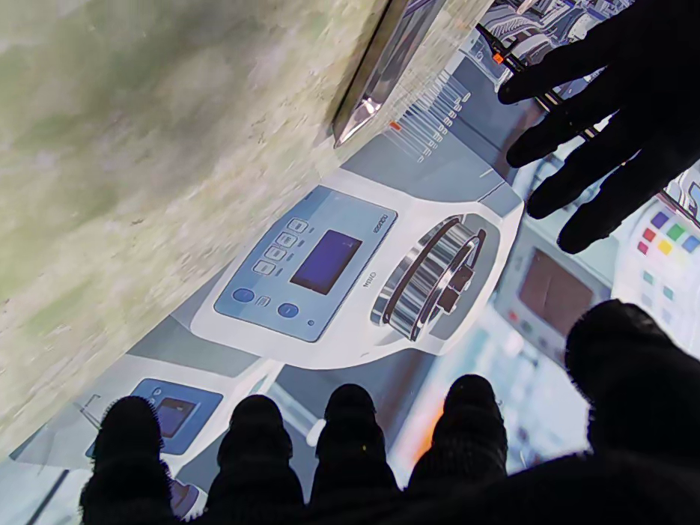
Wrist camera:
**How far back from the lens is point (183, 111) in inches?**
About 8.7 inches.

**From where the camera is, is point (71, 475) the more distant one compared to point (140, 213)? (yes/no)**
Yes.

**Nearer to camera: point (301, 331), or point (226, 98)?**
Point (226, 98).

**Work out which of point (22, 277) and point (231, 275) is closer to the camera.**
Point (22, 277).

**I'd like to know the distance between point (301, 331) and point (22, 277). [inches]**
About 17.2 inches.

